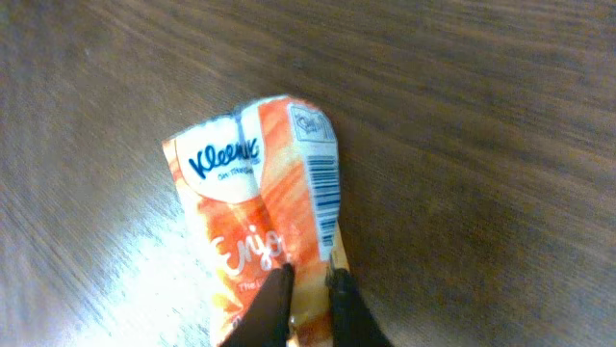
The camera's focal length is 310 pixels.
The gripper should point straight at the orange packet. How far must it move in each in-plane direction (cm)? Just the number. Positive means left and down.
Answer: [1.6, -3.5]
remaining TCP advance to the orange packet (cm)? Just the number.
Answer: 1.7
